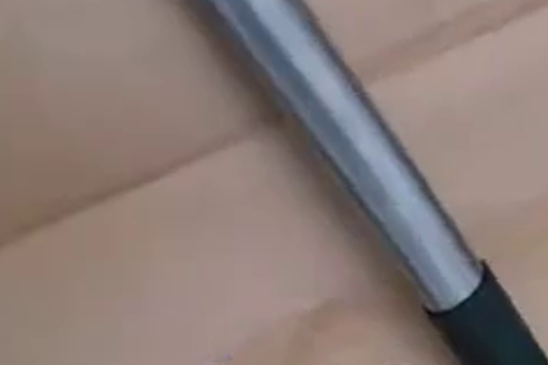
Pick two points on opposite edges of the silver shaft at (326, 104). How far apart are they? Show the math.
Physical size ~ 1.6 cm
Endpoints: (300, 124), (358, 81)
Size in the image = sqrt((358 - 300)**2 + (124 - 81)**2) = 72 px
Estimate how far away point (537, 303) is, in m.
0.216
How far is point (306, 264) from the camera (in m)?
0.186
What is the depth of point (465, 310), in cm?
18.9
